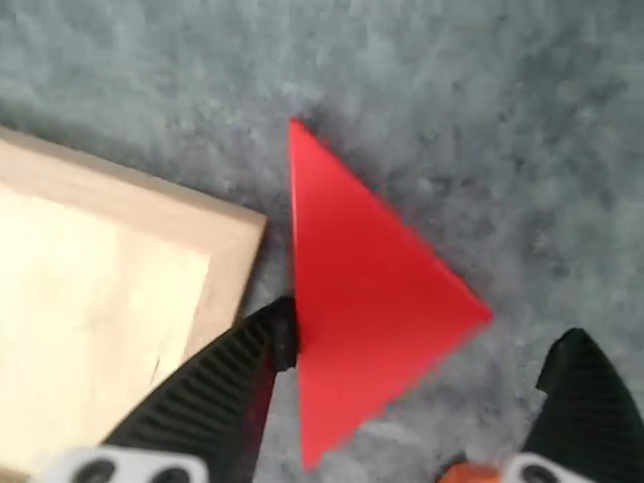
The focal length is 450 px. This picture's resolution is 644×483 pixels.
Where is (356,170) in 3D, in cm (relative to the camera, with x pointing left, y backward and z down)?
(-0.6, -11.3, -1.8)

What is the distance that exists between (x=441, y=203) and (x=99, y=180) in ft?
0.272

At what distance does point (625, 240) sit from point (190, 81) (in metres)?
0.115

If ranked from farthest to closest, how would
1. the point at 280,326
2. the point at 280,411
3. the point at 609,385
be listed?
the point at 280,411 → the point at 280,326 → the point at 609,385

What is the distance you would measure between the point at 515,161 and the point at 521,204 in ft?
0.037

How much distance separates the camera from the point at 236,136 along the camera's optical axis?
11.1 centimetres

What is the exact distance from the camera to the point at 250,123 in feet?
0.360

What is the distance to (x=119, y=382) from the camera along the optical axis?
134 mm

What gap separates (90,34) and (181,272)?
0.198 feet

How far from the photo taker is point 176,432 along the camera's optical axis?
8.1cm

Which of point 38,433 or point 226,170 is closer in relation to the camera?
point 226,170

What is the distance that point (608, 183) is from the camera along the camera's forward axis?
112mm

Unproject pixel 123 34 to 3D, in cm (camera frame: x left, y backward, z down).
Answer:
(4.7, -10.4, -4.7)

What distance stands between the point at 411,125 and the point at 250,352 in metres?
0.065

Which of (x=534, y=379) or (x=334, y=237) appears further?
(x=534, y=379)

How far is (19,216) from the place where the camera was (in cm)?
11.8

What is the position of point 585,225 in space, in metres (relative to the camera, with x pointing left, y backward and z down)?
(-0.064, -0.116, -0.004)

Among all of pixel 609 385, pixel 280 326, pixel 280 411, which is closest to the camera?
pixel 609 385

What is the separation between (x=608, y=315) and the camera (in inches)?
4.87

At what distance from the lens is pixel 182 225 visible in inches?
4.36

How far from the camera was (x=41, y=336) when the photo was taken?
0.426 feet

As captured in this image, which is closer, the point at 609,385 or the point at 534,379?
the point at 609,385

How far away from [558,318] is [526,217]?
3.1 cm
